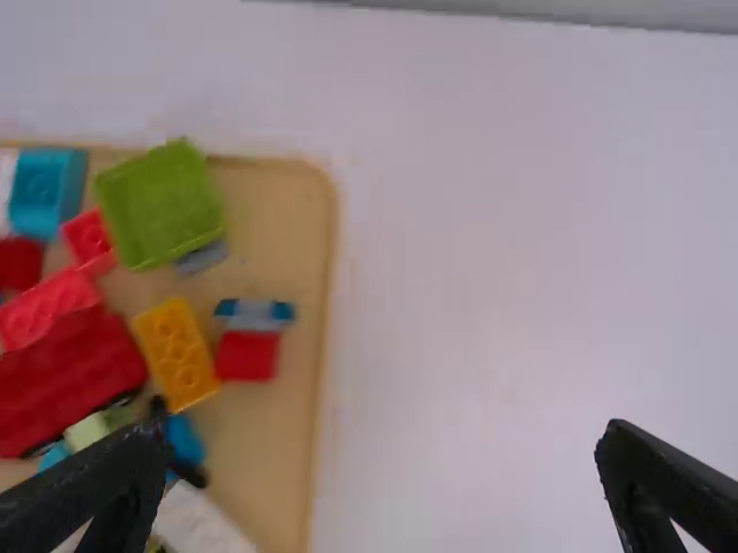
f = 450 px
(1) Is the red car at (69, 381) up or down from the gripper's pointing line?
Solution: Down.
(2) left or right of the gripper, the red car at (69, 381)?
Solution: Left.
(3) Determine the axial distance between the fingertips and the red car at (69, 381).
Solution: 13.9 centimetres.
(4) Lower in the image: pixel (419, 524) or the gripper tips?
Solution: Pixel (419, 524).
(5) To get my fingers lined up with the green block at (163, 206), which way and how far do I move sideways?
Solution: Left 13.8 centimetres.
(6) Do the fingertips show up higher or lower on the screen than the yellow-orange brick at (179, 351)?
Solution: Lower.
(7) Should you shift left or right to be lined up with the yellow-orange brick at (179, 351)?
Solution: Left.
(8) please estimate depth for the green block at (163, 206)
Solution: 28.6 centimetres.
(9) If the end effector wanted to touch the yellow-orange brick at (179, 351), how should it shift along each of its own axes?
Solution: Left 12.2 centimetres, down 8.6 centimetres, forward 15.6 centimetres.
